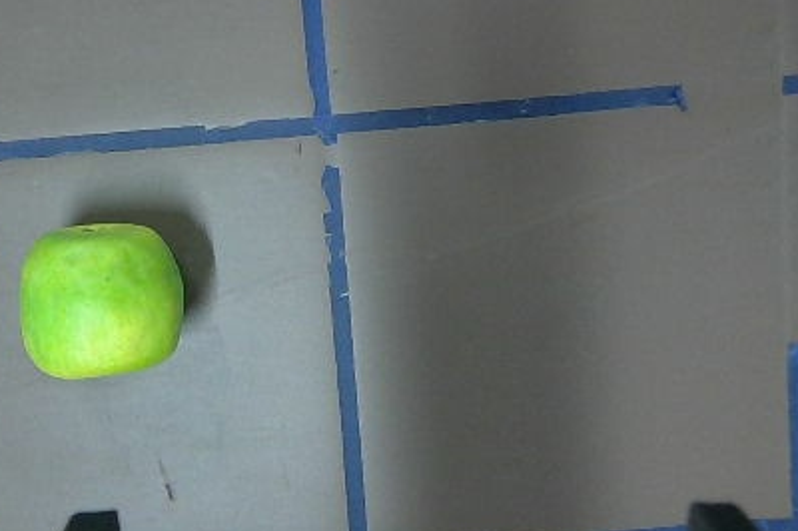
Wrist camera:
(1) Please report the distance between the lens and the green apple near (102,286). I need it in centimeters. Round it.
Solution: 42cm
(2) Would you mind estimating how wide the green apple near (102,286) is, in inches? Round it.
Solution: 3in
